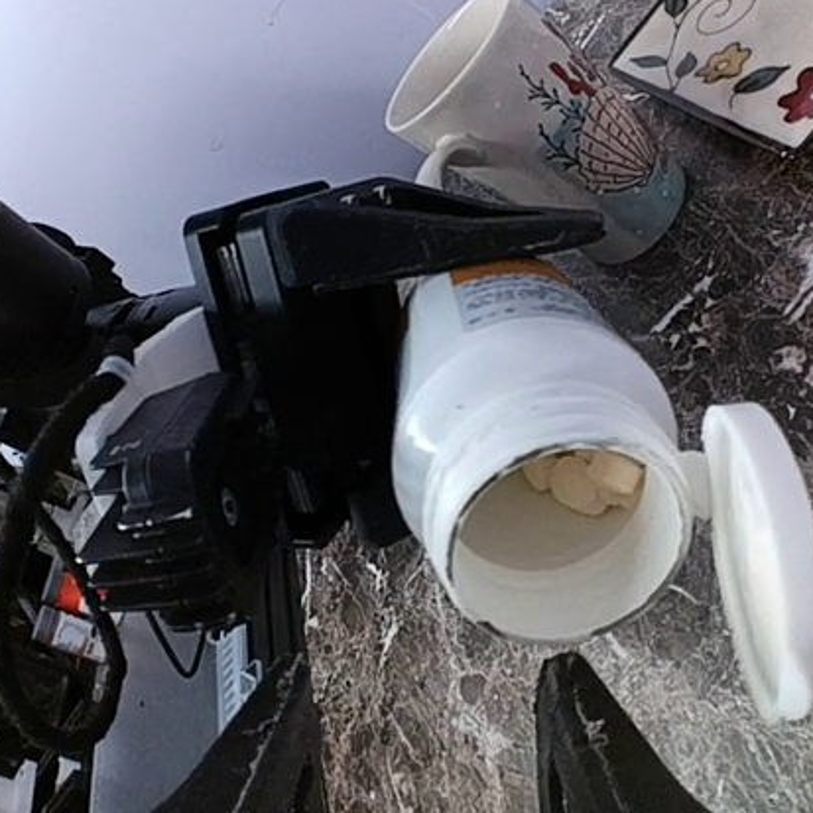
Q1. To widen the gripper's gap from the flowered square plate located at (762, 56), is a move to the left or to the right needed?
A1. left

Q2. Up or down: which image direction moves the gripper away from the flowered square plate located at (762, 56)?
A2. down

